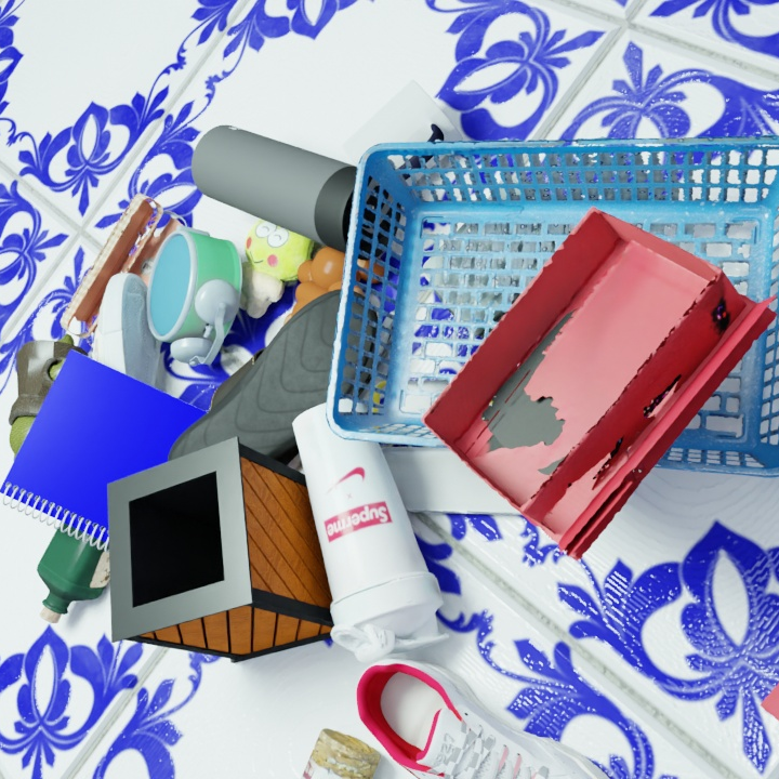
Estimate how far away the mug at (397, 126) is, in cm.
99.4
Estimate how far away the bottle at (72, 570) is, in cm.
105.1
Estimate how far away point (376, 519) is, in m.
0.82
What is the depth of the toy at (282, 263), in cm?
106.8
